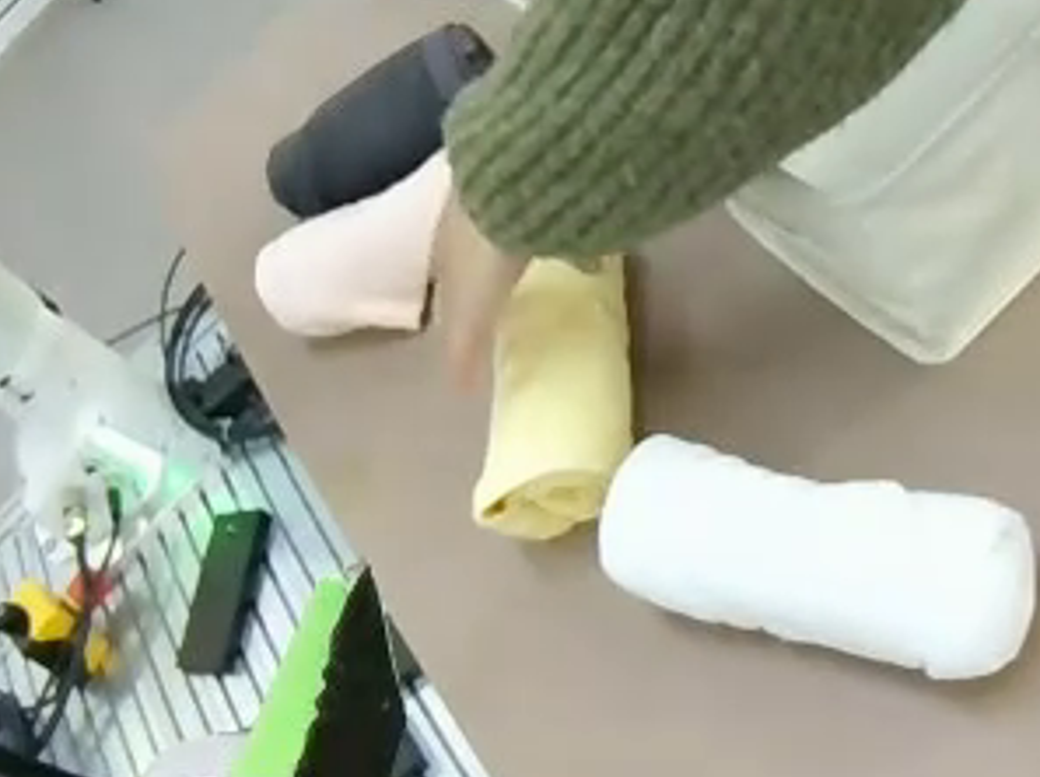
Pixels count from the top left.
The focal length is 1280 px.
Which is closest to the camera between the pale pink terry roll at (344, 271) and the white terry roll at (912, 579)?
white terry roll

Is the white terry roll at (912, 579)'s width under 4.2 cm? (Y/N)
N

